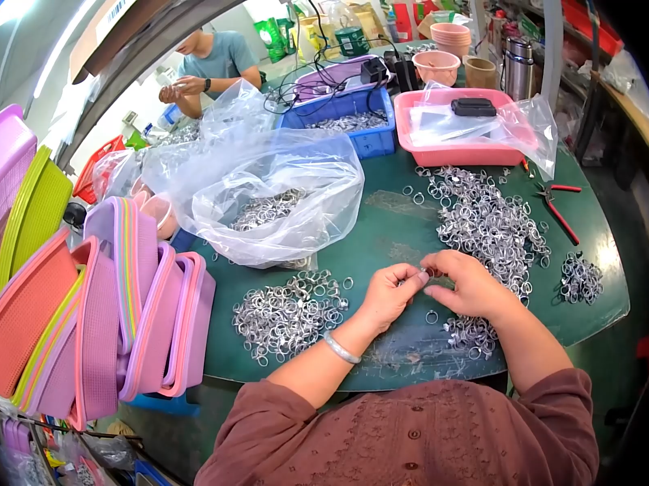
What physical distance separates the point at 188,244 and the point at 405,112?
0.650m

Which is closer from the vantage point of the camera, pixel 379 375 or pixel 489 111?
pixel 379 375

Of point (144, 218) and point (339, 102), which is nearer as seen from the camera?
point (144, 218)

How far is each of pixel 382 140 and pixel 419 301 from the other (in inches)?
13.10

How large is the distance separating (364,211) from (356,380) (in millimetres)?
303

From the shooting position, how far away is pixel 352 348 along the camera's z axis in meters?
0.313

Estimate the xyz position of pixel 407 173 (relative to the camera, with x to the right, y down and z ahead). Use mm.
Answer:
(176, -144, 488)

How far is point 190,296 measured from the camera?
0.405 metres

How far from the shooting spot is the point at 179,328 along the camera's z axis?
373mm

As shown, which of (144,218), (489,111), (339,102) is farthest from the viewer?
(339,102)

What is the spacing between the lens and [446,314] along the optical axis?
1.109 feet

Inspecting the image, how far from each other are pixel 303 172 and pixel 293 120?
12.49 inches

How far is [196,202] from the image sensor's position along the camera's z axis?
394 mm

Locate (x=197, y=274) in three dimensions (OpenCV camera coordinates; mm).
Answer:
(-242, 60, 430)

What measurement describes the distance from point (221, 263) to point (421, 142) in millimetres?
511

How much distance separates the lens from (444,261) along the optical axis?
0.286 m

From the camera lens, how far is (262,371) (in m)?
0.391

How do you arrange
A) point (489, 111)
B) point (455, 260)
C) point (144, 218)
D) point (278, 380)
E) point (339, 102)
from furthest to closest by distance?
point (339, 102) → point (489, 111) → point (144, 218) → point (278, 380) → point (455, 260)

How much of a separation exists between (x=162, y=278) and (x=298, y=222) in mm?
248

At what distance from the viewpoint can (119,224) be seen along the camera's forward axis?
0.280 metres

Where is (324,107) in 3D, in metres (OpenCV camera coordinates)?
(0.008, -0.365, 0.602)

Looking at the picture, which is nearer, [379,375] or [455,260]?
[455,260]

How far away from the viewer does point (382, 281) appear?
325mm
